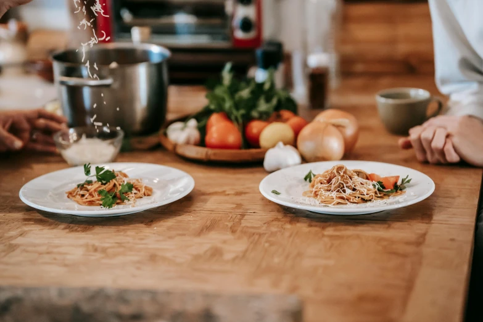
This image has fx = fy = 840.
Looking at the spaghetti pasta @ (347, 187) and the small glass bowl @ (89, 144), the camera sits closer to the spaghetti pasta.
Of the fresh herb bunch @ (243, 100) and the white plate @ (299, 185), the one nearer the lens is the white plate.
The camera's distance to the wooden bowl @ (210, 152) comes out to 1.49 meters.
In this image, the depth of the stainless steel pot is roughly 1.56 meters.
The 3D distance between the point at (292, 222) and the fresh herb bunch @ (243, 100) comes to 0.39 meters.
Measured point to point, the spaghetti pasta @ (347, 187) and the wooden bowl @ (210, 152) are 0.30 meters apart.
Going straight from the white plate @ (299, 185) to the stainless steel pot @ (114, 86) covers 0.43 meters.
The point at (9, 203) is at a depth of 1.35 meters.
